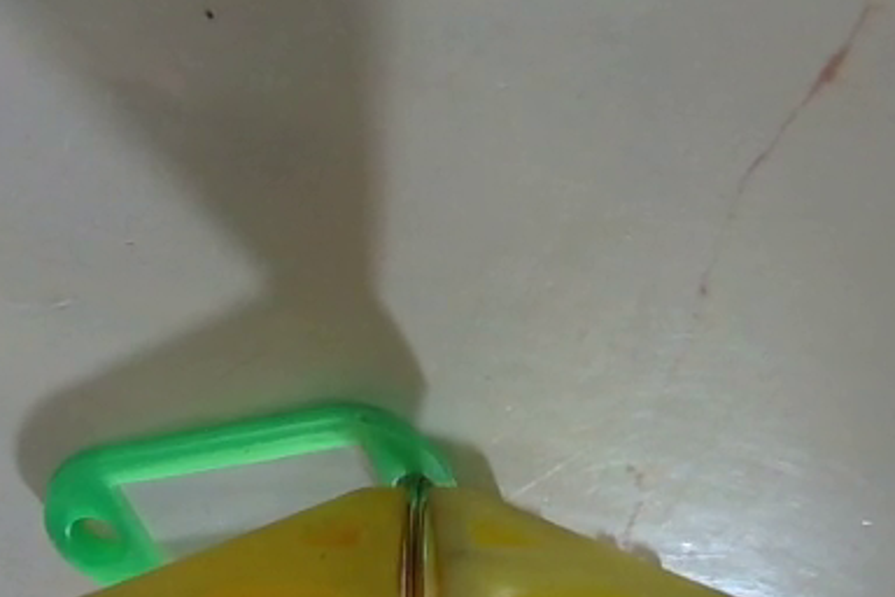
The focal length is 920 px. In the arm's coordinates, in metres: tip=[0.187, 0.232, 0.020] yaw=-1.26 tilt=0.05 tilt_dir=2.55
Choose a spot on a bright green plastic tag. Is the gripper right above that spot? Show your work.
Bright green plastic tag: pixel (227, 444)
Going straight down, the gripper lands at: (421, 485)
Error right in the image ≈ -0.022 m
Error up in the image ≈ 0.005 m
Image right, in the arm's axes = (cos(yaw), sin(yaw)) = (cos(-1.26), sin(-1.26)) = (0.306, -0.952)
Image up, in the arm's axes = (-sin(yaw), cos(yaw)) = (0.952, 0.306)
Move = error right × image right + error up × image up = -0.022 × (0.306, -0.952) + 0.005 × (0.952, 0.306) = (-0.002, 0.022) m
New position = tip + move = (0.187, 0.232) + (-0.002, 0.022) = (0.185, 0.254) m
Distance to move = √((-0.002)² + 0.022²) = 0.022 m
Lined up (within 0.02 m)? 0.022 ≥ 0.02, so no
